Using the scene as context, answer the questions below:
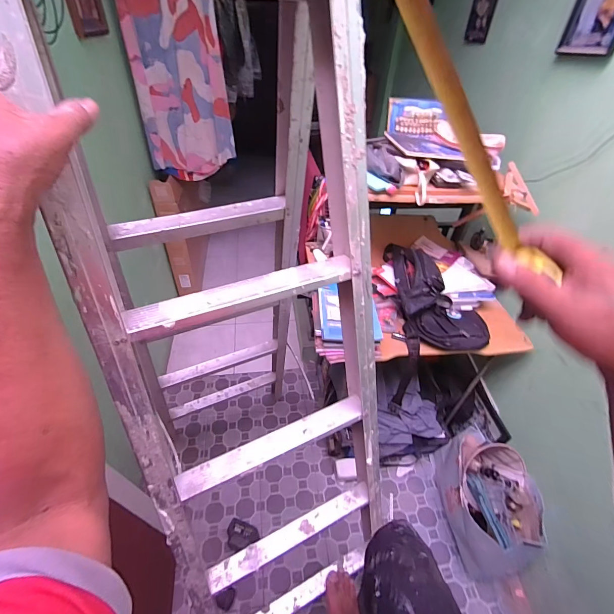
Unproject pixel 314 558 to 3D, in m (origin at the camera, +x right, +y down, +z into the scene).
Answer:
(0.030, 0.952, 1.241)

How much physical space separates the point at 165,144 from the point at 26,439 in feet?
6.01

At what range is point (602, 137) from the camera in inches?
36.14

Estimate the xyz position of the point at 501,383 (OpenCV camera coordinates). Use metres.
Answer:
(0.778, 0.307, 1.316)

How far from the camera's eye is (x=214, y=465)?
0.60 metres

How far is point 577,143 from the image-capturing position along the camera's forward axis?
3.262 feet

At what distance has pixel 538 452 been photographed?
1.11 meters

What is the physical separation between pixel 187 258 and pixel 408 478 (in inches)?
68.27

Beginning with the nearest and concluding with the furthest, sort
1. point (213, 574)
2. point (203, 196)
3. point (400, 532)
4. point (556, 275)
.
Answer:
point (556, 275)
point (400, 532)
point (213, 574)
point (203, 196)

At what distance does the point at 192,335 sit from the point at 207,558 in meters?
1.23

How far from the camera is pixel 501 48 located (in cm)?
135.3

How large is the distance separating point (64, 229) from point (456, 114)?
366 millimetres

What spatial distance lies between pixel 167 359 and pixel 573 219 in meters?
1.98

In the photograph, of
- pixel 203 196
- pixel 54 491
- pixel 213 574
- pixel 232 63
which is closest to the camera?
pixel 54 491

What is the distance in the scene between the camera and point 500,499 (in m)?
1.14

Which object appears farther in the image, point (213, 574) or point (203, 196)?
point (203, 196)

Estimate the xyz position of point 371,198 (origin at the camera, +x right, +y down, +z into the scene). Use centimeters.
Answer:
(19.4, -32.5, 98.1)

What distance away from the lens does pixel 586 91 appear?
0.97m

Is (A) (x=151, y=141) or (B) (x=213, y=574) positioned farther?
(A) (x=151, y=141)

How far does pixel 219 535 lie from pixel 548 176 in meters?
1.76

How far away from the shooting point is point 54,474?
252mm

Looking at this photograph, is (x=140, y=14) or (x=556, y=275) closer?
(x=556, y=275)

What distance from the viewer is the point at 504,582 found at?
1207 mm
